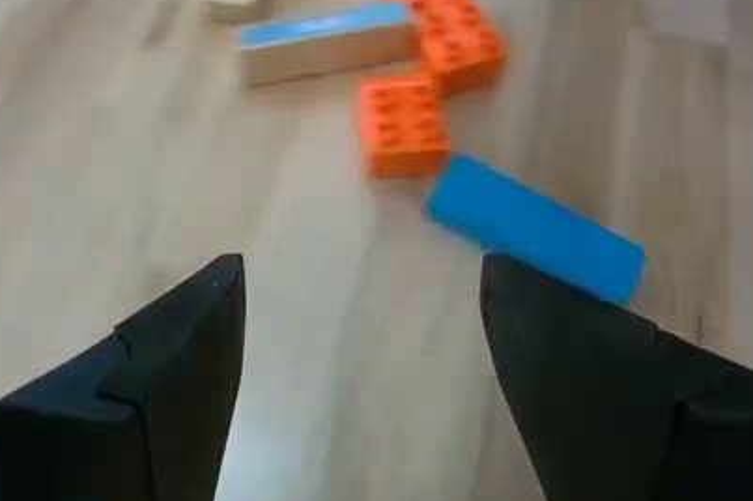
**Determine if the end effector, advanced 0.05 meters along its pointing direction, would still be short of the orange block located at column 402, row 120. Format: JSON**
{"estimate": true}

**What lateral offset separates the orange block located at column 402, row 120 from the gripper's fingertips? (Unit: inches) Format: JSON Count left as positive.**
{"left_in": -1.1}

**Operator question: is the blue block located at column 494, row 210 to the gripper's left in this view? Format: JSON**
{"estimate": false}

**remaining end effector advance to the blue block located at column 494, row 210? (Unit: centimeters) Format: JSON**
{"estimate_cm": 10.8}

